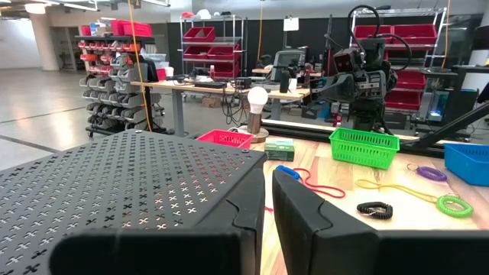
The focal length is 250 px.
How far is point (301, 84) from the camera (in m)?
2.62
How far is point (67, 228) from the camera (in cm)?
16.2
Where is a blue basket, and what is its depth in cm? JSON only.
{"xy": [469, 166], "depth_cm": 50.4}
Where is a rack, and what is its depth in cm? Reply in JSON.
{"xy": [114, 96], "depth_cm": 289.2}
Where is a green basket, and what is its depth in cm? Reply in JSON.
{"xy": [365, 148], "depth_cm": 56.9}
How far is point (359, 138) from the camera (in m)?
0.66
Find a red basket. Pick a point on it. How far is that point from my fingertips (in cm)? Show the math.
Where the fingertips would meet: pixel (269, 183), depth ≈ 11.0 cm
Red basket: pixel (231, 138), depth ≈ 63.4 cm
Forward = object depth − fingertip depth = 63.4 − 11.0 = 52.4 cm
Right of the fingertips ≈ -4.7 cm
Down from the fingertips ≈ -2.2 cm
Straight-line distance = √(forward² + right² + down²) = √(52.4² + (-4.7)² + (-2.2)²) = 52.7 cm
